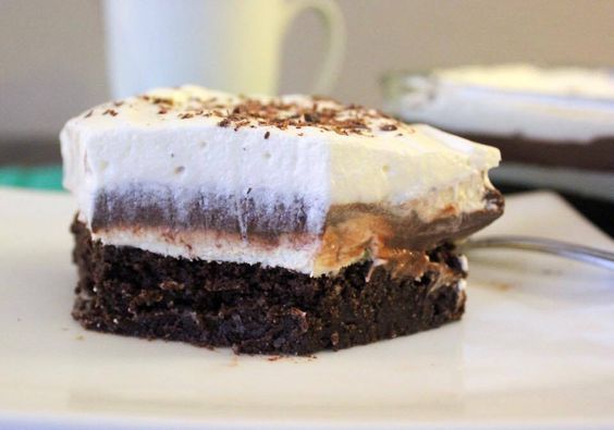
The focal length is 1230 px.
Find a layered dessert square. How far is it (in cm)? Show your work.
Pixel: (270, 220)
Edge pixels: (77, 213), (492, 220)
Span in pixels = √((492 - 77)² + (220 - 213)²) = 415 px
Physical span ≈ 8.3 cm
Depth = focal length · physical span / span in pixels = 1230 · 8.3 / 415 = 24.6 cm
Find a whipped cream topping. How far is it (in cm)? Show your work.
Pixel: (266, 161)
Edge pixels: (63, 155), (494, 164)
Span in pixels = √((494 - 63)² + (164 - 155)²) = 431 px
Physical span ≈ 8.5 cm
Depth = focal length · physical span / span in pixels = 1230 · 8.5 / 431 = 24.3 cm
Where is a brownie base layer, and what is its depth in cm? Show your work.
Pixel: (257, 299)
Edge pixels: (77, 293), (463, 309)
Span in pixels = √((463 - 77)² + (309 - 293)²) = 386 px
Physical span ≈ 7.8 cm
Depth = focal length · physical span / span in pixels = 1230 · 7.8 / 386 = 24.9 cm
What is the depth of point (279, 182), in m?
0.238
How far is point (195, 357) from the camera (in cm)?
23.8
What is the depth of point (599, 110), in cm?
34.7
